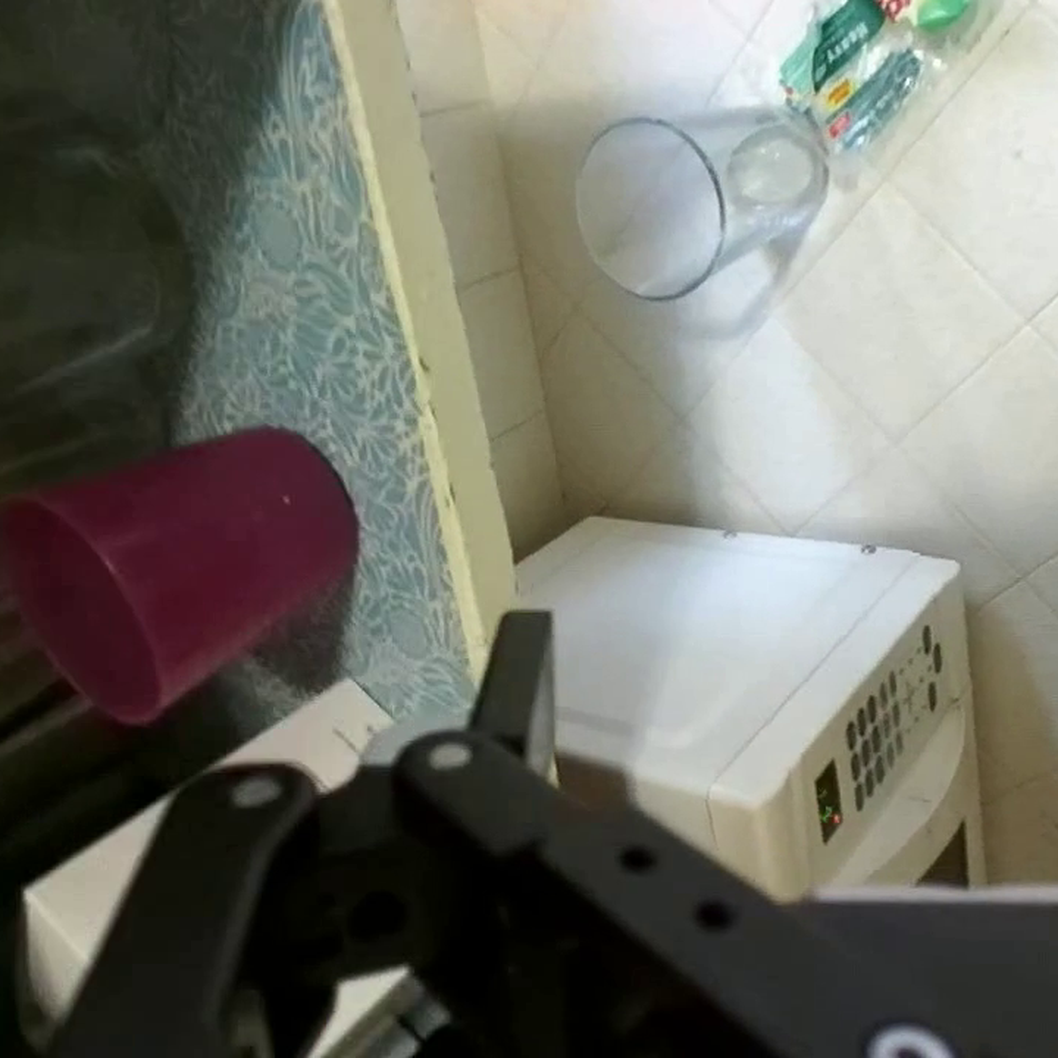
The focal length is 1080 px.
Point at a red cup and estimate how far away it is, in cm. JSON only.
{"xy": [193, 565], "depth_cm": 30.3}
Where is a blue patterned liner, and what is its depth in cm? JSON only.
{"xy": [281, 279], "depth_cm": 32.6}
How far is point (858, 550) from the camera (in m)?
0.66
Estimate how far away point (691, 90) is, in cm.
62.5
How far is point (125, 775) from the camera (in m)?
0.54
